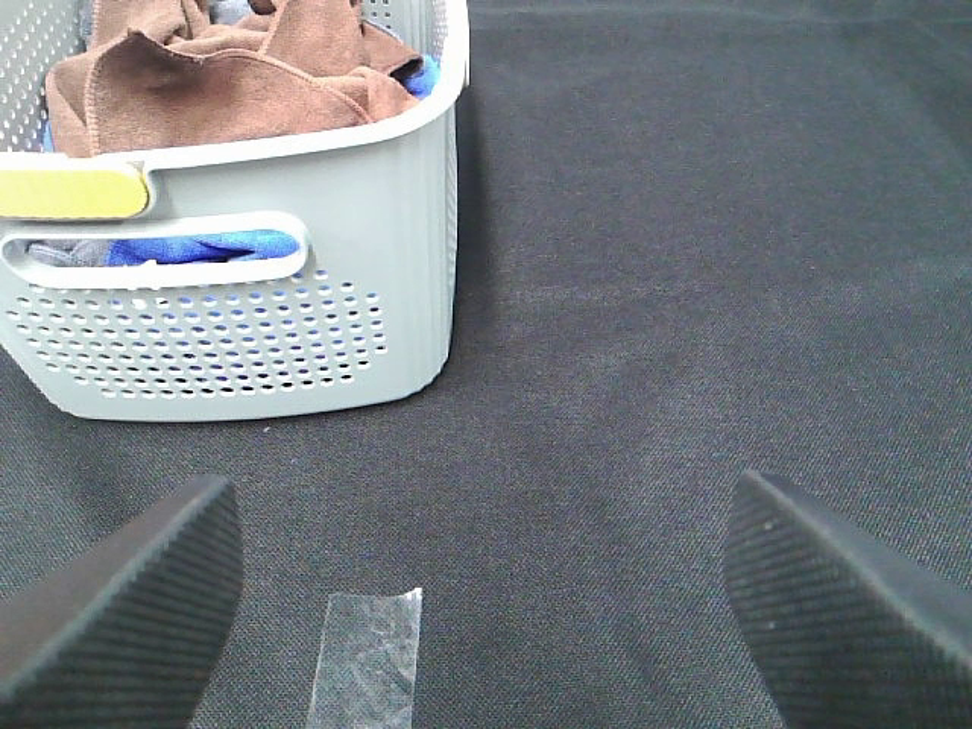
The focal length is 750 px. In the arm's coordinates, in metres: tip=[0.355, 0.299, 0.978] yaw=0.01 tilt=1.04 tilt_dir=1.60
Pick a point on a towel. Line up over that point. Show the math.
Towel: pixel (230, 78)
Going straight down, the gripper lands: below the image
Gap right in the image ≈ -0.150 m
Gap up in the image ≈ 0.350 m
Image right, in the arm's axes = (cos(yaw), sin(yaw)) = (cos(0.01), sin(0.01)) = (1.000, 0.010)
Image up, in the arm's axes = (-sin(yaw), cos(yaw)) = (-0.010, 1.000)
Move = gap right × image right + gap up × image up = -0.150 × (1.000, 0.010) + 0.350 × (-0.010, 1.000) = (-0.153, 0.348) m
New position = tip + move = (0.355, 0.299) + (-0.153, 0.348) = (0.202, 0.647) m
Distance to move = √((-0.153)² + 0.348²) = 0.380 m
Lined up to begin with (within 0.02 m)? 0.380 ≥ 0.02, so no
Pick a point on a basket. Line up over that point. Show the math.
Basket: pixel (306, 160)
Going straight down, the gripper lands: below the image
Gap right in the image ≈ -0.065 m
Gap up in the image ≈ 0.176 m
Image right, in the arm's axes = (cos(yaw), sin(yaw)) = (cos(0.01), sin(0.01)) = (1.000, 0.010)
Image up, in the arm's axes = (-sin(yaw), cos(yaw)) = (-0.010, 1.000)
Move = gap right × image right + gap up × image up = -0.065 × (1.000, 0.010) + 0.176 × (-0.010, 1.000) = (-0.067, 0.175) m
New position = tip + move = (0.355, 0.299) + (-0.067, 0.175) = (0.288, 0.474) m
Distance to move = √((-0.067)² + 0.175²) = 0.187 m
Lined up to begin with (within 0.02 m)? 0.187 ≥ 0.02, so no
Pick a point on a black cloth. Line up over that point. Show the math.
Black cloth: pixel (684, 304)
Going straight down, the gripper lands: below the image
Gap right in the image ≈ 0.129 m
Gap up in the image ≈ 0.266 m
Image right, in the arm's axes = (cos(yaw), sin(yaw)) = (cos(0.01), sin(0.01)) = (1.000, 0.010)
Image up, in the arm's axes = (-sin(yaw), cos(yaw)) = (-0.010, 1.000)
Move = gap right × image right + gap up × image up = 0.129 × (1.000, 0.010) + 0.266 × (-0.010, 1.000) = (0.126, 0.267) m
New position = tip + move = (0.355, 0.299) + (0.126, 0.267) = (0.481, 0.566) m
Distance to move = √(0.126² + 0.267²) = 0.295 m
Lined up to begin with (within 0.02 m)? 0.295 ≥ 0.02, so no
